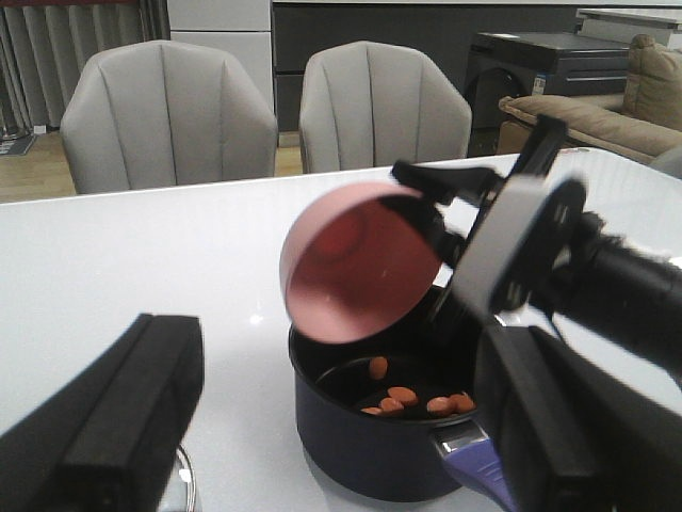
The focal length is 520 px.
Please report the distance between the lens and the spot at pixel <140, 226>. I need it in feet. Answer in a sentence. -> Judging by eye, the spot at pixel <140, 226> is 2.4 feet from the camera.
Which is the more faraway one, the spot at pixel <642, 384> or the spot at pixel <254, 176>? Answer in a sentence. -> For the spot at pixel <642, 384> versus the spot at pixel <254, 176>, the deeper object is the spot at pixel <254, 176>.
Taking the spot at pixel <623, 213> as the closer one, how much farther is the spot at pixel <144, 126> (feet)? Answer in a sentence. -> The extra depth of the spot at pixel <144, 126> over the spot at pixel <623, 213> is 1.3 feet.
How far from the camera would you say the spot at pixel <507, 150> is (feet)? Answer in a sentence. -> The spot at pixel <507, 150> has a depth from the camera of 5.9 feet.
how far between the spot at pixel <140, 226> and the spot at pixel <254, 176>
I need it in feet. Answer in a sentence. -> The real-world distance between the spot at pixel <140, 226> and the spot at pixel <254, 176> is approximately 1.8 feet.
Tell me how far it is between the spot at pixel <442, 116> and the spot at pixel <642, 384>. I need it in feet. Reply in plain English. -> Straight-line distance, the spot at pixel <442, 116> to the spot at pixel <642, 384>: 3.2 feet.
